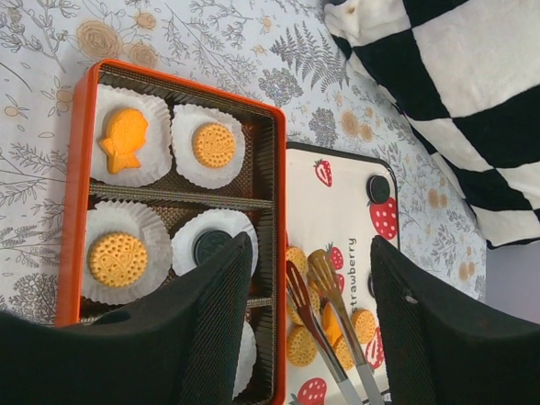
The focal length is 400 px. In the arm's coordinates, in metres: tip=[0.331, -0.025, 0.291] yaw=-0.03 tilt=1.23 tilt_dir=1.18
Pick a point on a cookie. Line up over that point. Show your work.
Cookie: at (117, 255)
Where the gripper would land: (96, 255)
Offset right in the picture ~ 0.017 m
Offset up in the picture ~ 0.001 m
Picture right, in the arm's axes = (cos(yaw), sin(yaw)) = (cos(-0.03), sin(-0.03)) = (1.000, -0.030)
Picture up, in the arm's axes = (-sin(yaw), cos(yaw)) = (0.030, 1.000)
Move = offset right * picture right + offset up * picture up = 0.017 * (1.000, -0.030) + 0.001 * (0.030, 1.000) = (0.017, 0.000) m
Target = tip + move = (0.331, -0.025) + (0.017, 0.000) = (0.348, -0.025) m
Length of the move = sqrt(0.017**2 + 0.000**2) = 0.017 m
Lined up before the move (within 0.02 m)? 0.017 < 0.02, so yes
